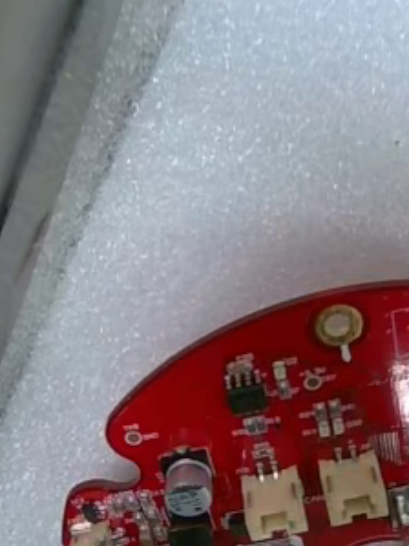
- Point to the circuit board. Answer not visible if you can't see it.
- (377, 543)
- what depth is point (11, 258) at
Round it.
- Around 4 inches.
